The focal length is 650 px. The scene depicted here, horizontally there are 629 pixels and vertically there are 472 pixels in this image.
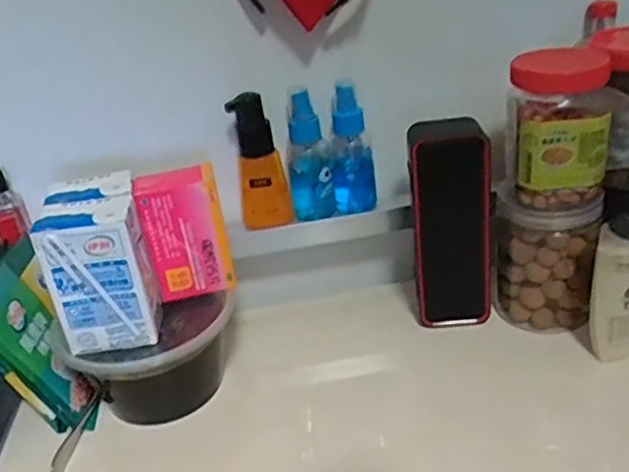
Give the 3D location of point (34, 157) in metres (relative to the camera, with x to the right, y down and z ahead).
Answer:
(-0.247, -0.070, 0.578)

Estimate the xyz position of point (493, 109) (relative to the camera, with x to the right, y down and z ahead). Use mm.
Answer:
(165, -117, 604)

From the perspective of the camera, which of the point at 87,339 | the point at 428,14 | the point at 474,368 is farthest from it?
the point at 428,14

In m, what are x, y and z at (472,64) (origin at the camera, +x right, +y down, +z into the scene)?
(0.149, -0.162, 0.617)

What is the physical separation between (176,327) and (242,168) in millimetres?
146

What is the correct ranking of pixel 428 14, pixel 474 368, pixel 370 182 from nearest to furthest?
pixel 474 368, pixel 370 182, pixel 428 14

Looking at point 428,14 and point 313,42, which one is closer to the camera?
point 313,42

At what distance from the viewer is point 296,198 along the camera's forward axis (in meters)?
0.59

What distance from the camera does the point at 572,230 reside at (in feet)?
1.68

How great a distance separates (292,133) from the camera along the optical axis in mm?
563

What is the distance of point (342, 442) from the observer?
47.9 centimetres

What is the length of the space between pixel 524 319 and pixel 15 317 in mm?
416

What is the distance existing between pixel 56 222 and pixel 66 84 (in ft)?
0.56

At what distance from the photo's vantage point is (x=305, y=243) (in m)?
0.61

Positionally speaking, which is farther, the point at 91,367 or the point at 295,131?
the point at 295,131

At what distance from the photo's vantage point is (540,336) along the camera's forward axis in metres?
0.55

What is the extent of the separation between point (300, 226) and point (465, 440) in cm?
23.4

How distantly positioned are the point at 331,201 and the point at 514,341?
200 mm

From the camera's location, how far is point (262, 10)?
0.52 metres

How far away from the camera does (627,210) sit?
0.56 m

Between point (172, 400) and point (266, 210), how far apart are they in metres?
0.18

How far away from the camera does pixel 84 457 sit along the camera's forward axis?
497 millimetres

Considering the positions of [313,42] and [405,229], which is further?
[405,229]
